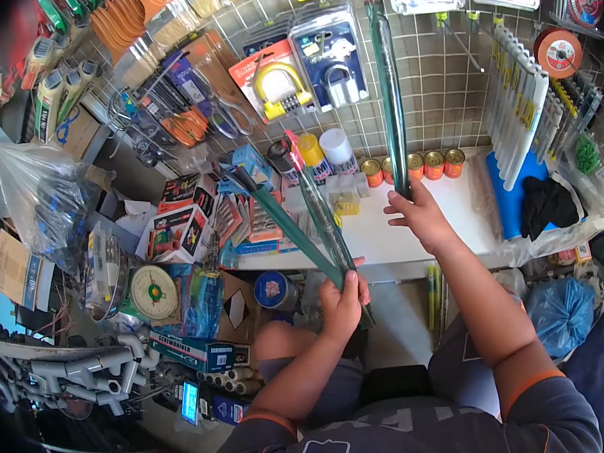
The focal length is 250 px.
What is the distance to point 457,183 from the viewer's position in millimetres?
571

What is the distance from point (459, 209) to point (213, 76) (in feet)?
2.136

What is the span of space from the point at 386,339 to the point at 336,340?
51.3cm

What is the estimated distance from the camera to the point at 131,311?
1.596 ft

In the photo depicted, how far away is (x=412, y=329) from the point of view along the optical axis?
78.0 cm

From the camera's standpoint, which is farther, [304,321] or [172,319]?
[304,321]

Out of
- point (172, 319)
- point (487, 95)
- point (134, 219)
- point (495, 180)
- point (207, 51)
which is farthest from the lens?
point (134, 219)

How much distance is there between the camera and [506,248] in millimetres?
432

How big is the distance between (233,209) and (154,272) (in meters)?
0.280

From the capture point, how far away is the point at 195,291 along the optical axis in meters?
0.625

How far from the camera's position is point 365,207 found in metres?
0.664

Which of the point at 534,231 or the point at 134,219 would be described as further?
the point at 134,219

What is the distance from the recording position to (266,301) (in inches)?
27.66

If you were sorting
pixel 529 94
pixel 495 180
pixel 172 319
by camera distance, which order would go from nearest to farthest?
pixel 529 94 → pixel 495 180 → pixel 172 319

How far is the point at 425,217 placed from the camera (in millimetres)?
342

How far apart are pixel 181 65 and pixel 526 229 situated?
2.632 ft

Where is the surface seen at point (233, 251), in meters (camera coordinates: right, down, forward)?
(-0.209, 0.075, 0.731)

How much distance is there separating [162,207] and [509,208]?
0.998 meters

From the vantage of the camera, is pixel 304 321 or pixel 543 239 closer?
pixel 543 239

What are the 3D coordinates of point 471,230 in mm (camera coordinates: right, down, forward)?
(421, 15, 520)

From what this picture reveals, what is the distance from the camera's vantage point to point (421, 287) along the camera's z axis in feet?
2.772

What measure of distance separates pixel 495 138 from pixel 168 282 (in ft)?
2.819

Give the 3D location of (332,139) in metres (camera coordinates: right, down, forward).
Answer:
(0.065, -0.192, 0.523)
